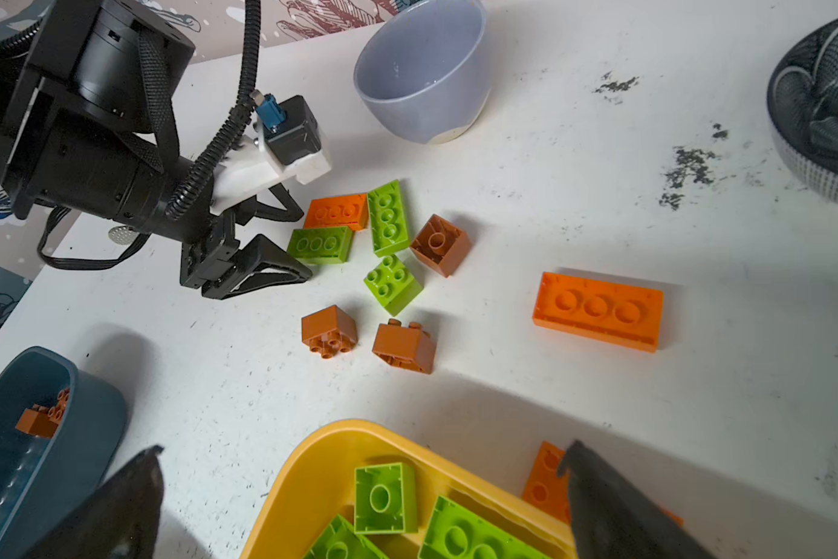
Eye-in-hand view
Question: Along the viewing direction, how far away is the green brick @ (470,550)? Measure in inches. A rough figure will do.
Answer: The estimated depth of the green brick @ (470,550) from the camera is 8 inches.

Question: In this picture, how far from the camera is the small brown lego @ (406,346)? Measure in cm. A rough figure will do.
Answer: The small brown lego @ (406,346) is at a depth of 26 centimetres.

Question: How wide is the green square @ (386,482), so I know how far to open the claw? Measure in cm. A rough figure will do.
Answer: Edge to edge, the green square @ (386,482) spans 4 centimetres.

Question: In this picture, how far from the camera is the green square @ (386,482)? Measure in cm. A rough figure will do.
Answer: In camera coordinates, the green square @ (386,482) has a depth of 24 centimetres.

